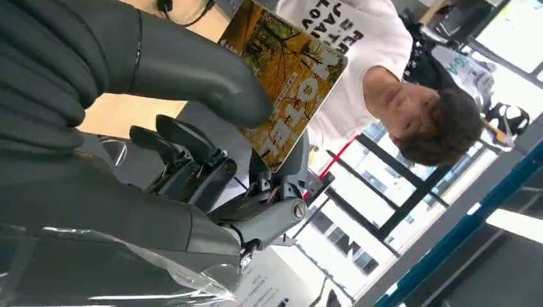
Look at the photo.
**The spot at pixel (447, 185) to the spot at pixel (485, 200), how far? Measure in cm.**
Around 71 cm.

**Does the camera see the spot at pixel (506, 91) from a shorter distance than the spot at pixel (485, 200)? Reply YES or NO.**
NO.

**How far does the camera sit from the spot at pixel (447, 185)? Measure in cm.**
Around 399 cm.

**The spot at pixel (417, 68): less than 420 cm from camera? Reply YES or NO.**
YES.

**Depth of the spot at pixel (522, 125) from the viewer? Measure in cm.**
Around 164 cm.

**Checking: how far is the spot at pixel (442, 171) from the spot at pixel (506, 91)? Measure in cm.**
Around 139 cm.

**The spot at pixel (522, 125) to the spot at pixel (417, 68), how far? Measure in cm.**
Around 70 cm.

